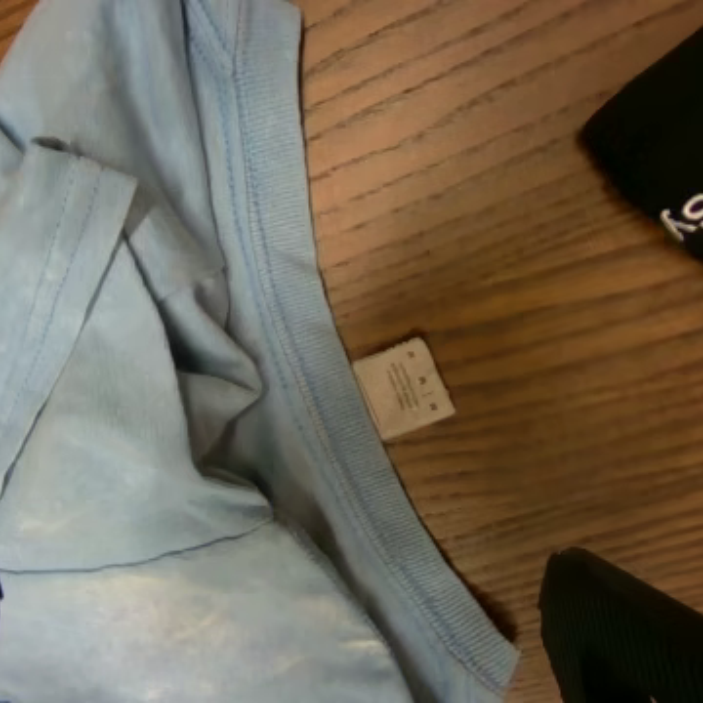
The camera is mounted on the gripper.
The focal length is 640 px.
Input: How wide is the small white tag at pixel (397, 373) from the gripper's point of view?
A. 2 cm B. 1 cm C. 4 cm D. 6 cm
Output: A. 2 cm
Input: What's the distance to the small white tag at pixel (397, 373) from the camera position?
A. 20 cm B. 10 cm C. 40 cm
Output: A. 20 cm
